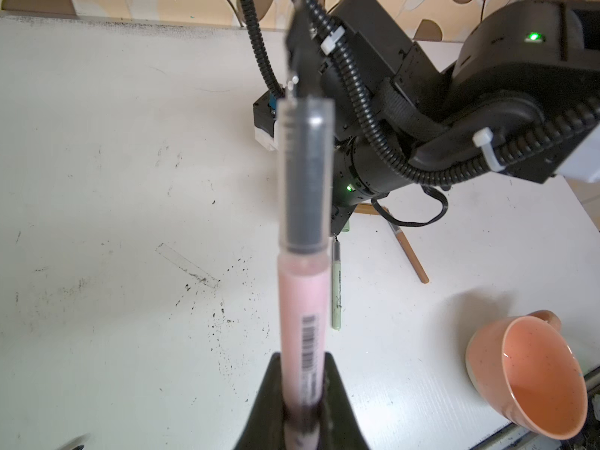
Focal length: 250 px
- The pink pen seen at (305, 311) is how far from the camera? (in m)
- 0.058 m
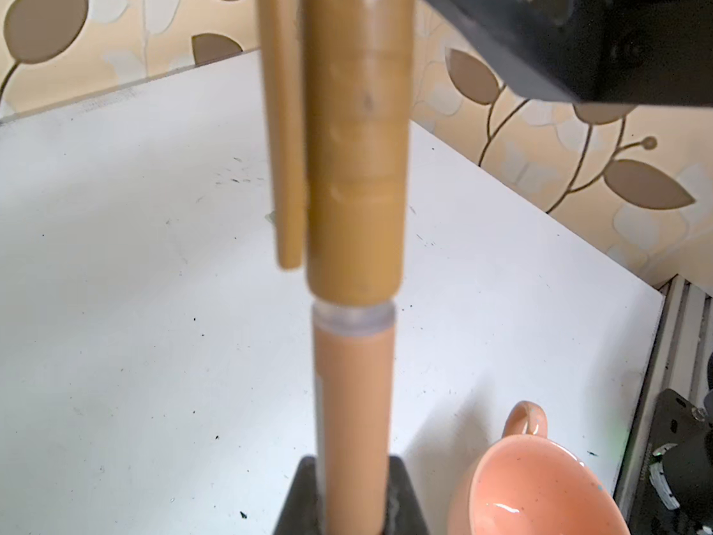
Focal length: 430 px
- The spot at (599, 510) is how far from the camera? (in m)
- 0.313 m
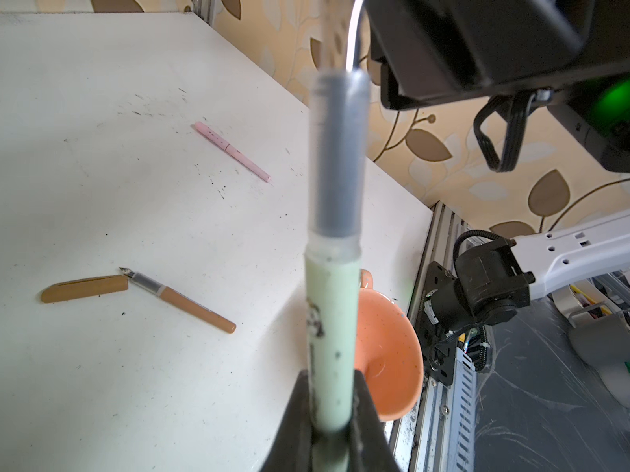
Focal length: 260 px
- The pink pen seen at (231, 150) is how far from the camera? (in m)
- 0.426 m
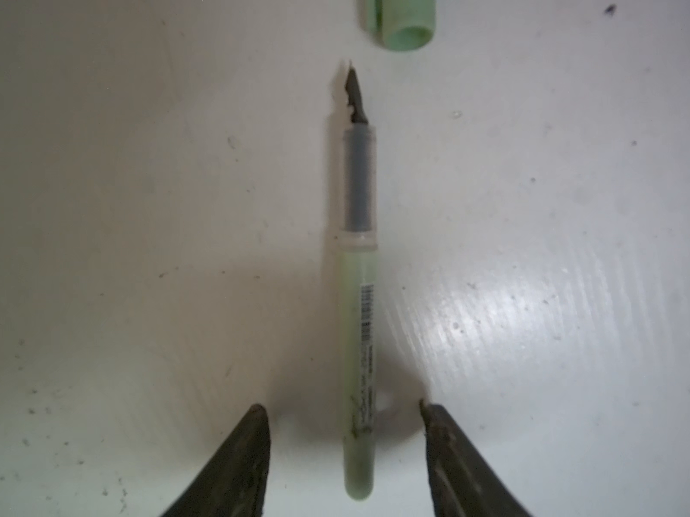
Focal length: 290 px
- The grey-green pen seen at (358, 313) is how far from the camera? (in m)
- 0.085 m
